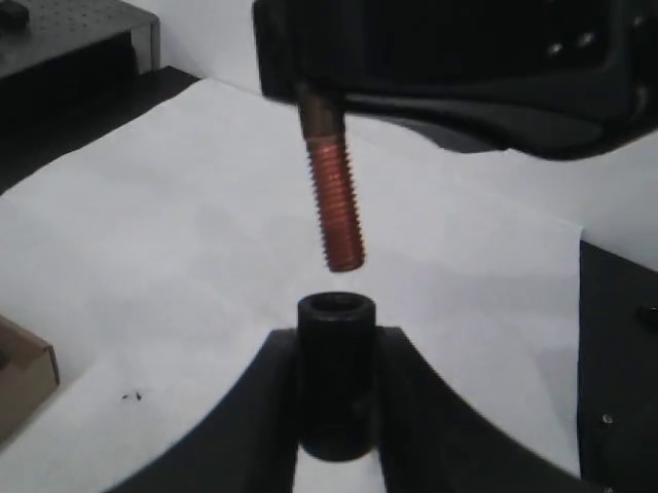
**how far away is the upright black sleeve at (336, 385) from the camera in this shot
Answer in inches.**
4.2 inches

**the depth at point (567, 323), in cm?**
54.3 centimetres

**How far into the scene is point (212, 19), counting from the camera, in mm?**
680 millimetres

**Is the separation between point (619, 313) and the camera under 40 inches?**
yes

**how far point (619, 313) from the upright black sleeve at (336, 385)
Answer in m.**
0.594 metres

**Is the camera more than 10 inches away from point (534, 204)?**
yes

